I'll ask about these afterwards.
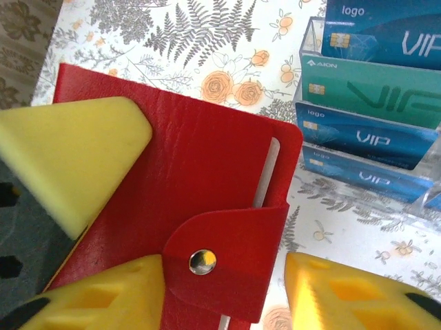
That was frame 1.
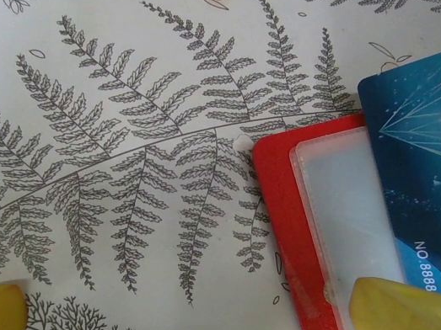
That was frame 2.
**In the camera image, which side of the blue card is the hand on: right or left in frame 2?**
left

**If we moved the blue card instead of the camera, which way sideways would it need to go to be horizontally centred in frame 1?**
left

